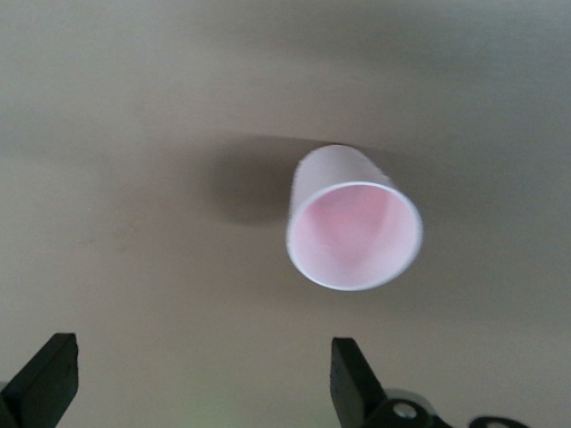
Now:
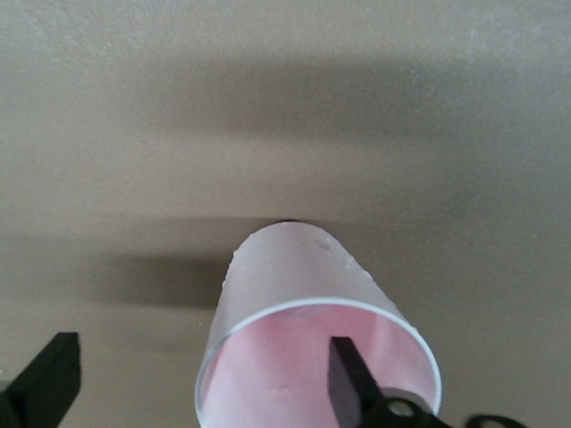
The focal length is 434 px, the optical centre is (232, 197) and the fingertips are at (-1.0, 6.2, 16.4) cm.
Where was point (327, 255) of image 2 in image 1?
[363, 165]
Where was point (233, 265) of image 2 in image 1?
[300, 169]
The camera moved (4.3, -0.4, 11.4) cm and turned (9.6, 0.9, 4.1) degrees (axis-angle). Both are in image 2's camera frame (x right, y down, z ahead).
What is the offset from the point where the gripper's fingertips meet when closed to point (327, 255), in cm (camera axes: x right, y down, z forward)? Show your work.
Match in image 1: (363, 165)
Lens distortion: small, but there's too little parallax to triangulate reliably
Estimated depth ≈ 16.3 cm
Right of the camera = (x − centre x) × depth / focal length = (327 − 232) × 16.3 / 434 = 3.6 cm
Down from the camera = (y − centre y) × depth / focal length = (255 − 197) × 16.3 / 434 = 2.2 cm
From the fingertips = (right, down, depth) − fingertips = (3.6, 2.2, 16.3) − (-1.0, 6.2, 16.4) = (4.6, -4.0, -0.1) cm
Between the fingers? no
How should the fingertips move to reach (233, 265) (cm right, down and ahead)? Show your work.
Match in image 1: (300, 169)
Lens distortion: small
Without the rotation = (300, 169) rotated by (-9.6, -0.9, -4.1) degrees = (294, 237)
Parallax in x = 294 − 233 = 61 px
Pixels from centre = 294 − 232 = 62 px
Depth = (focal length × move right − pixels from centre × move ahead) / parallax = (434 × 4.3 − 62 × 11.4) / 61 = (1866.2 − 706.8) / 61 = 1159.4 / 61 = 19.0 cm
Right of the camera = (x − centre x) × depth / focal length = (233 − 232) × 19.0 / 434 = 0.0 cm
Down from the camera = (y − centre y) × depth / focal length = (265 − 197) × 19.0 / 434 = 3.0 cm
From the fingertips = (right, down, depth) − fingertips = (0.0, 3.0, 19.0) − (-1.0, 6.2, 16.4) = (1.0, -3.2, 2.6) cm
Between the fingers? no
